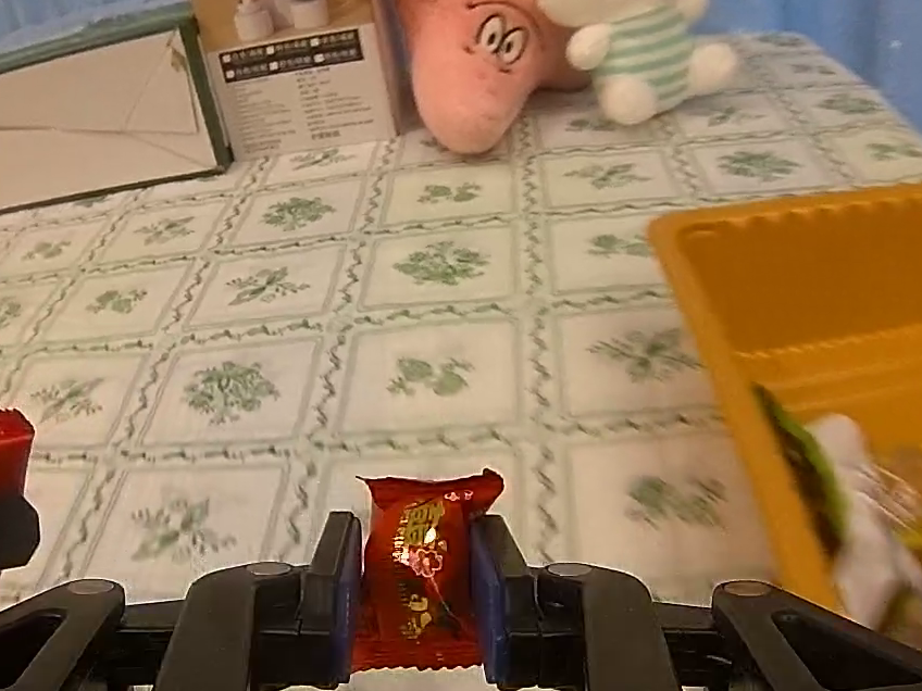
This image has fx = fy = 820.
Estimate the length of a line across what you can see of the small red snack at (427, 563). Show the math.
Physical size ≈ 3.3 cm
Endpoints: (420, 667), (434, 482)
Size in pixels = √((434 - 420)² + (667 - 482)²) = 186 px
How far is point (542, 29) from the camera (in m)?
0.573
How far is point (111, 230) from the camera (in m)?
0.578
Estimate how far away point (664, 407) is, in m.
0.340
